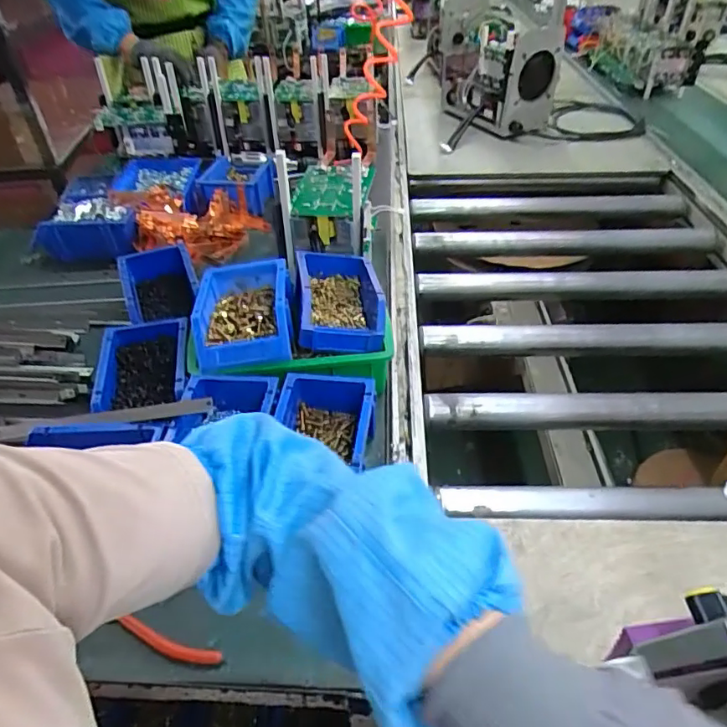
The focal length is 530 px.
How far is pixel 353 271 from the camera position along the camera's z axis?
2.350 ft

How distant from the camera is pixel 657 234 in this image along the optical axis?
3.378ft

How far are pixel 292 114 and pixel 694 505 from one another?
1.153 m

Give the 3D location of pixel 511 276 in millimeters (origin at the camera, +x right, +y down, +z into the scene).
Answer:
(259, -152, 924)

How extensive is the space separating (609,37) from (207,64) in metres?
1.312

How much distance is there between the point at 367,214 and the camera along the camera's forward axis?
31.95 inches

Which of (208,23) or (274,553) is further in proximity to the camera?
(208,23)

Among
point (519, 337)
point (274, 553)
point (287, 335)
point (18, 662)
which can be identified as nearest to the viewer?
point (18, 662)

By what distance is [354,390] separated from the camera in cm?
59.0

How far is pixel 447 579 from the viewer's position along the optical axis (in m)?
0.225

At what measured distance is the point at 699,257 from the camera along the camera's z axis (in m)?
1.067

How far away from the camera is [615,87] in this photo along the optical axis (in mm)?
1767

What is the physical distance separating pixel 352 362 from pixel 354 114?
0.830m

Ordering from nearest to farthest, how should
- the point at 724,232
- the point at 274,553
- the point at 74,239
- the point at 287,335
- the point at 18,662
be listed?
the point at 18,662, the point at 274,553, the point at 287,335, the point at 74,239, the point at 724,232

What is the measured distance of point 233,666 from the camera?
43.6 cm

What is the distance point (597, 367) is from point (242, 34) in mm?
1257

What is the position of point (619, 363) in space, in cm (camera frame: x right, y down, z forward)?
(41.9, -0.1, 86.5)

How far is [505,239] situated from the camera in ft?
3.411

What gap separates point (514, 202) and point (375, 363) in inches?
28.07

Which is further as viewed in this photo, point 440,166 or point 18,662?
point 440,166

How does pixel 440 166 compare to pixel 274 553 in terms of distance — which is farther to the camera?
pixel 440 166

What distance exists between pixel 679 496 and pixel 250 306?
1.766ft

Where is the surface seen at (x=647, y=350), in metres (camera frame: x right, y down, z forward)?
(0.444, -0.020, 0.825)
